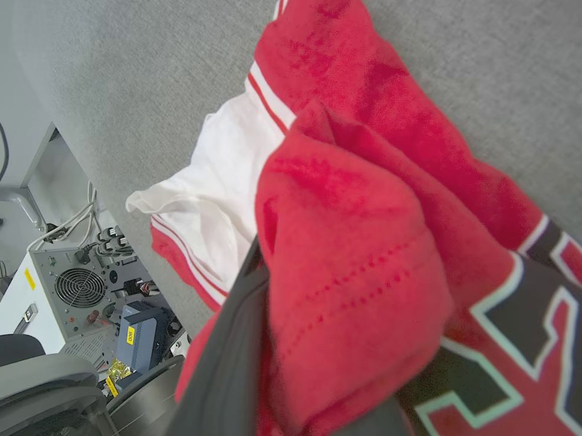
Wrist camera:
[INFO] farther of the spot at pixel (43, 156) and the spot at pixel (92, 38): spot at pixel (43, 156)
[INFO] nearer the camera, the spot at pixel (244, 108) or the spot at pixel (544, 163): spot at pixel (544, 163)
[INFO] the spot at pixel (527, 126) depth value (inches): 5
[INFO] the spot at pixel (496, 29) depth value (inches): 5
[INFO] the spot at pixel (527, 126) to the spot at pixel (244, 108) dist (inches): 5
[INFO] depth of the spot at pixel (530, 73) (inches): 5
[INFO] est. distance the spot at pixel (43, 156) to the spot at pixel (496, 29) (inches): 56
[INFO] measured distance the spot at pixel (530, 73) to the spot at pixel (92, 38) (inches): 13
